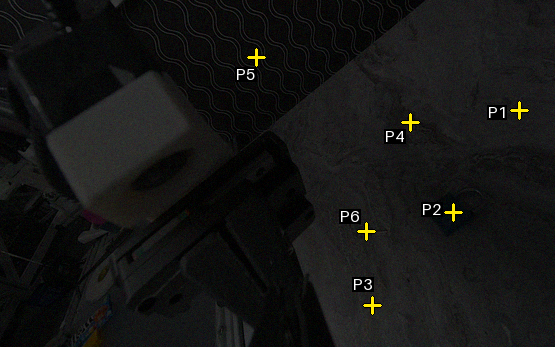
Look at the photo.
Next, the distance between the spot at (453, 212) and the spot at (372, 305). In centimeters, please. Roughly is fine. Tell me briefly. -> Approximately 14 centimetres.
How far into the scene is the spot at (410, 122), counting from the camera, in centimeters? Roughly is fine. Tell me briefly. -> Looks like 42 centimetres.
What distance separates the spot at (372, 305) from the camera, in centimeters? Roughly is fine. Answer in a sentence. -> That's 32 centimetres.
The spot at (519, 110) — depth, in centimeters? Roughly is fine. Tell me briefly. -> 32 centimetres from the camera.
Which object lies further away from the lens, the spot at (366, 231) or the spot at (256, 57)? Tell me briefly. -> Farther: the spot at (256, 57)
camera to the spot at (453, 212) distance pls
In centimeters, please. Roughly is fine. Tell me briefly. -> 30 centimetres from the camera.
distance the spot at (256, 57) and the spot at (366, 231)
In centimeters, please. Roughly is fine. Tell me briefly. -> Best guess: 45 centimetres.
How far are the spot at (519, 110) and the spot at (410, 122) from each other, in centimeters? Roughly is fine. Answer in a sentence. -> They're about 14 centimetres apart.
